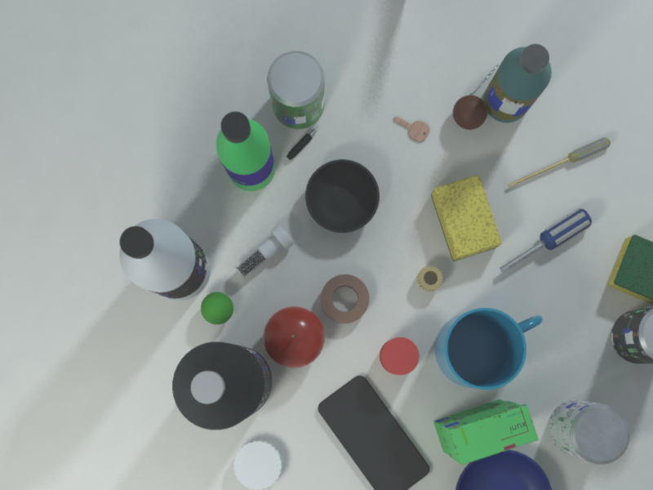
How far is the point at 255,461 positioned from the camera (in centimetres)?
123.8

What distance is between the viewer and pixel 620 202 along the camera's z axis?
1.295 m

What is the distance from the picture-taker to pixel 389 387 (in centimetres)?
127.0

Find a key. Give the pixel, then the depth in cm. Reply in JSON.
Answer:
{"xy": [415, 129], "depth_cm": 130.3}

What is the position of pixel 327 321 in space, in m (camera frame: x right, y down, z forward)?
(0.002, 0.094, 1.279)

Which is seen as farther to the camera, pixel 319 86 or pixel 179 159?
pixel 179 159

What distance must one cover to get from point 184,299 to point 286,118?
0.252 metres

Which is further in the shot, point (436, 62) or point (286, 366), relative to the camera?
point (436, 62)

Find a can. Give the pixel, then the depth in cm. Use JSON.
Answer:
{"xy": [296, 89], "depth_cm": 118.7}

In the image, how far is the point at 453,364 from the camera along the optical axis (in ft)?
4.163

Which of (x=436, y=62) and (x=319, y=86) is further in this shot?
(x=436, y=62)

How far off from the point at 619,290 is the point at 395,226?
285 millimetres

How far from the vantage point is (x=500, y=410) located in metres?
1.125

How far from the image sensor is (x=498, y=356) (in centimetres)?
127.0

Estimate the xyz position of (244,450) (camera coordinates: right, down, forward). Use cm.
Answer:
(-9.8, 24.5, 124.0)

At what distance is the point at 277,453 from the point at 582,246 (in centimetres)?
45.2

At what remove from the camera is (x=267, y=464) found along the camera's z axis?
1.238 meters

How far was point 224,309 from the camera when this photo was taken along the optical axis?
1.244m

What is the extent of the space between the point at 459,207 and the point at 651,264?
9.46 inches
